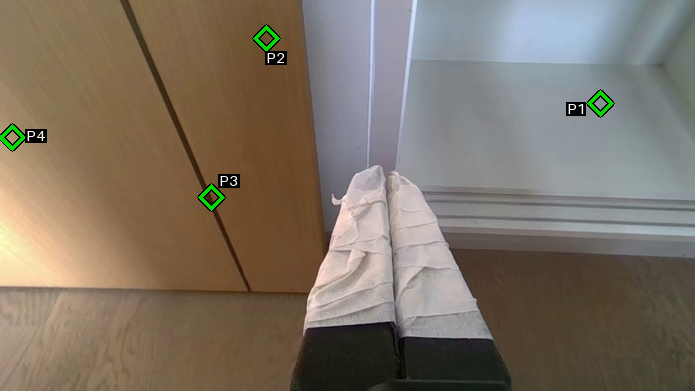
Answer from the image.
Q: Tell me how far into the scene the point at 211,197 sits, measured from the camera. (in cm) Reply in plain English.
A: Estimated at 60.4 cm.
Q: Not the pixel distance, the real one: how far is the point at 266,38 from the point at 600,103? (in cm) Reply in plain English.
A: It comes to 97.9 cm.
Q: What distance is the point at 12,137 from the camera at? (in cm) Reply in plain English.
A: Its depth is about 51.7 cm.
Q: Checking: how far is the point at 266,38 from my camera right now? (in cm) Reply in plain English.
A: 41.1 cm, roughly.
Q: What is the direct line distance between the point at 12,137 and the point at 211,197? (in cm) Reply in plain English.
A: I'd say 25.2 cm.
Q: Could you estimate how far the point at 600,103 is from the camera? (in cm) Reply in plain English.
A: Its depth is about 106.6 cm.
